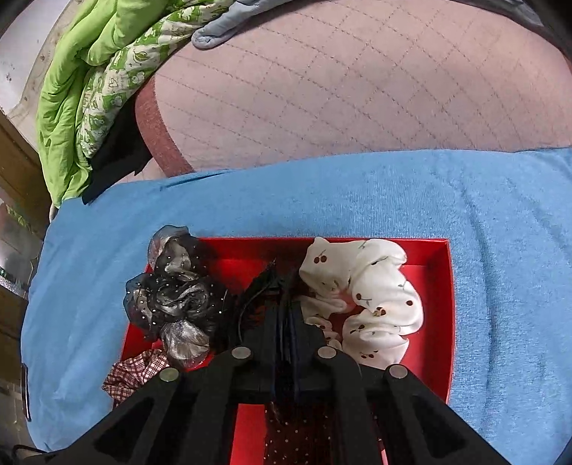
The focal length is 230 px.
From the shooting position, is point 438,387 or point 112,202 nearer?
point 438,387

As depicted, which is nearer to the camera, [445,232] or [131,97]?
[445,232]

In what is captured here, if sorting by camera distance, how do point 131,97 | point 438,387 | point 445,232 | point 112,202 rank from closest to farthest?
point 438,387
point 445,232
point 131,97
point 112,202

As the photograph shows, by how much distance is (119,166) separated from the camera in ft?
1.239

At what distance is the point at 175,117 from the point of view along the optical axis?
25.4cm

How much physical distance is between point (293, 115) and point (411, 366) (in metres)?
0.253

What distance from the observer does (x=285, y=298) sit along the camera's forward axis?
119 mm

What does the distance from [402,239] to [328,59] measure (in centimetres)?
18.7

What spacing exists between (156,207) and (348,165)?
26.3 centimetres

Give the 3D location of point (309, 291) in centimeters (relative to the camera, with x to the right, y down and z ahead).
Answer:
(1.4, 3.4, 13.3)

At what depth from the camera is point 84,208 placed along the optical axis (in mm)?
369

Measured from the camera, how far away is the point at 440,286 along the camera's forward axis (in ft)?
0.381

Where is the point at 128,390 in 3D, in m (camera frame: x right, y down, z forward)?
(-0.118, 0.117, 0.114)

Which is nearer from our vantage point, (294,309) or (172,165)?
(294,309)

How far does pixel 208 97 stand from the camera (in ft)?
0.757

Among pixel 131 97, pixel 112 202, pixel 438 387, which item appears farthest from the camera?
pixel 112 202

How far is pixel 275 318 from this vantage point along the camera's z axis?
9.6 centimetres

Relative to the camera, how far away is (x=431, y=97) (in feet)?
0.579

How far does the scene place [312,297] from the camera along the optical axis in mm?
131

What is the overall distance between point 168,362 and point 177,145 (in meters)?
0.274

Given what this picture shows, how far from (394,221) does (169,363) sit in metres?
0.209

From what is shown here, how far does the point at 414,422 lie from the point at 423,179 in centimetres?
20.8

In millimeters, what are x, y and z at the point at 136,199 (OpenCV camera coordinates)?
(-241, -57, 318)
